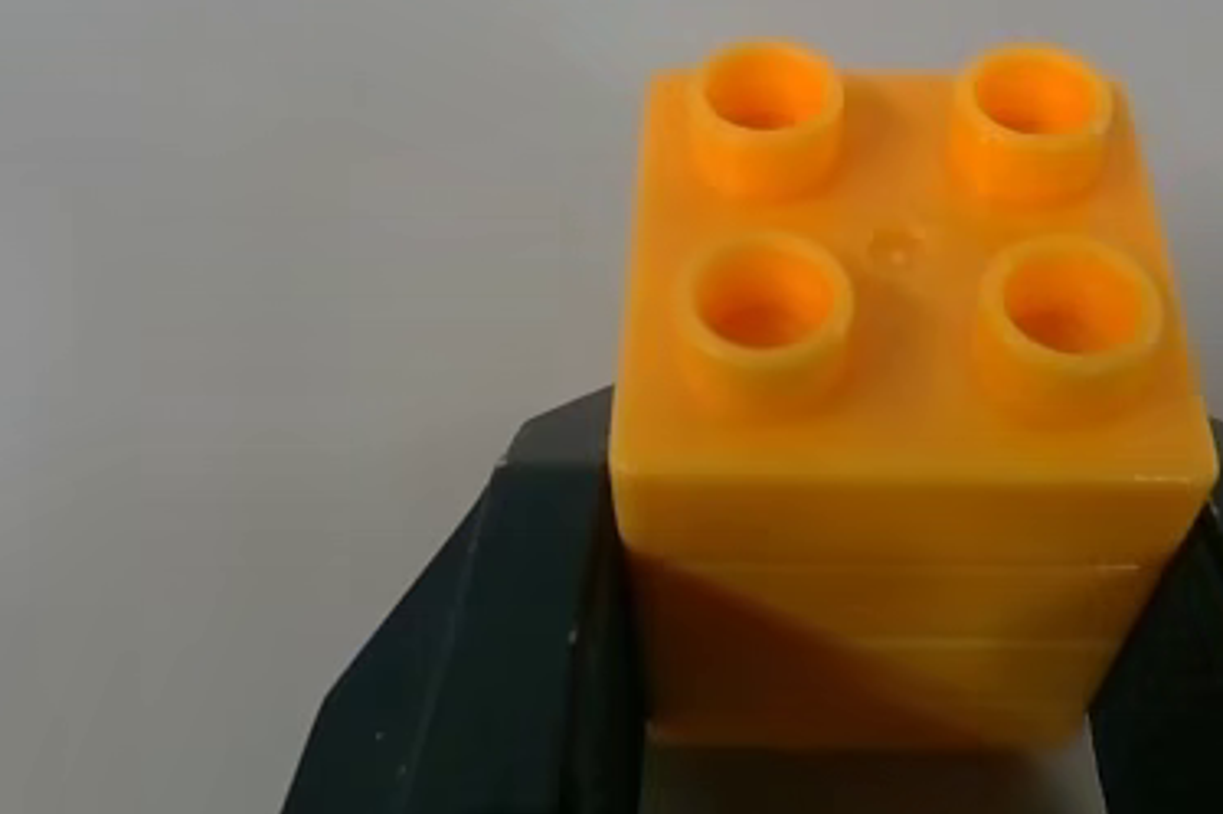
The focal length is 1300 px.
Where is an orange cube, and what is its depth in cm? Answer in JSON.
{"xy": [910, 439], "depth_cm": 6.9}
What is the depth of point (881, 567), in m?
0.074
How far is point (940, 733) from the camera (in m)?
0.084
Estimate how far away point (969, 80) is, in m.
0.079
